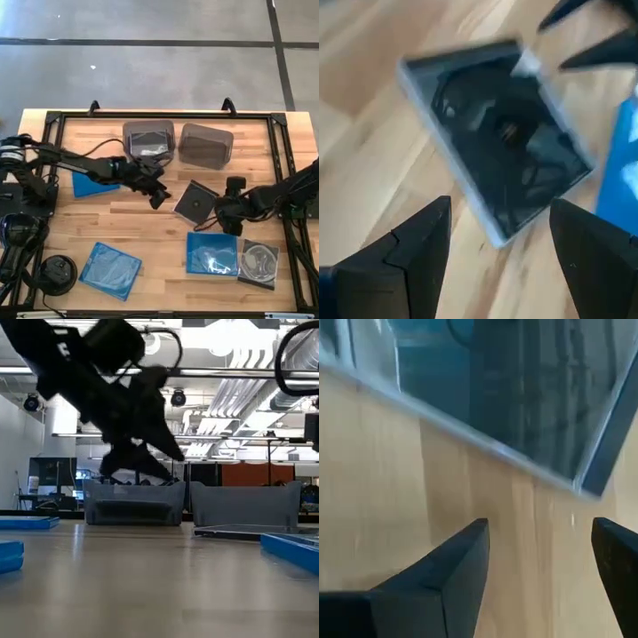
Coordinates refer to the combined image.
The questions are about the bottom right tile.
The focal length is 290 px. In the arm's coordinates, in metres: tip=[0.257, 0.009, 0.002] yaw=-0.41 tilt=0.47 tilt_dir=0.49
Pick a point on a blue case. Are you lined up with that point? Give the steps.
Blue case: at (521, 381)
Spot straight below the gripper: (527, 523)
Error right in the picture ≈ -0.005 m
Error up in the picture ≈ 0.059 m
Picture right, in the arm's axes = (cos(yaw), sin(yaw)) = (cos(-0.41), sin(-0.41)) = (0.917, -0.399)
Picture up, in the arm's axes = (-sin(yaw), cos(yaw)) = (0.399, 0.917)
Move = error right × picture right + error up × picture up = -0.005 × (0.917, -0.399) + 0.059 × (0.399, 0.917) = (0.019, 0.056) m
New position = tip + move = (0.257, 0.009) + (0.019, 0.056) = (0.276, 0.065) m
Length of the move = √(0.019² + 0.056²) = 0.059 m
Lined up (within 0.02 m)? 0.059 ≥ 0.02, so no
